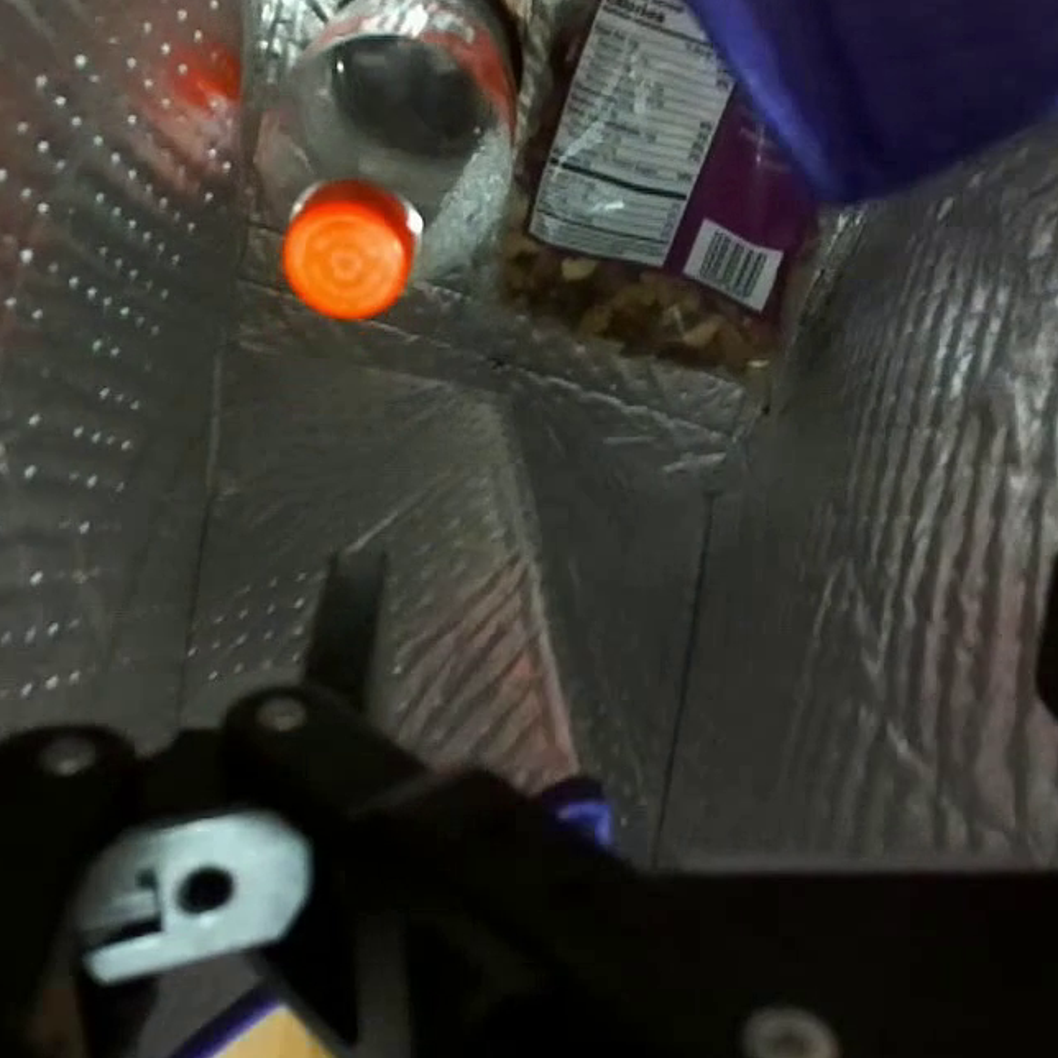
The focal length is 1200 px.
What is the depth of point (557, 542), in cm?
33.3
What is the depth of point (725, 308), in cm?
48.9
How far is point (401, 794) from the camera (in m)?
0.096
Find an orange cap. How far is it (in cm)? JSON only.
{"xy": [354, 224], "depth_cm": 28.0}
